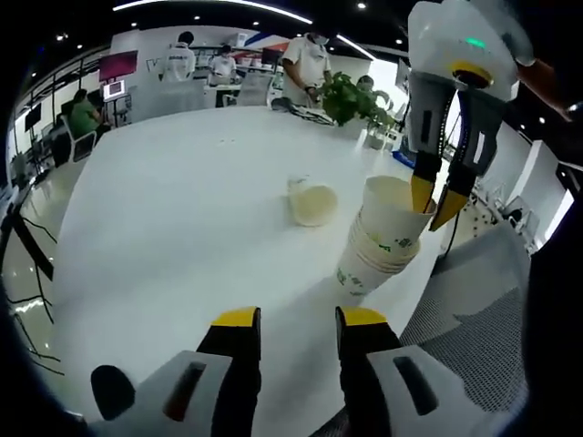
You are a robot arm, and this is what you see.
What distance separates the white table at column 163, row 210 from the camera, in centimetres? 27.0
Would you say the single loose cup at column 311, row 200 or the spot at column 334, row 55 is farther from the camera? spot at column 334, row 55
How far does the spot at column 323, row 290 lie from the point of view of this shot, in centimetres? 22.8
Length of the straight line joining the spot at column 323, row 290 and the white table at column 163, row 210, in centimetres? 28.2
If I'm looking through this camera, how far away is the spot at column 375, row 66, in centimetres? 414.0
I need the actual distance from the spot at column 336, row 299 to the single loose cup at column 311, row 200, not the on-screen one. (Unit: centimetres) 14.5
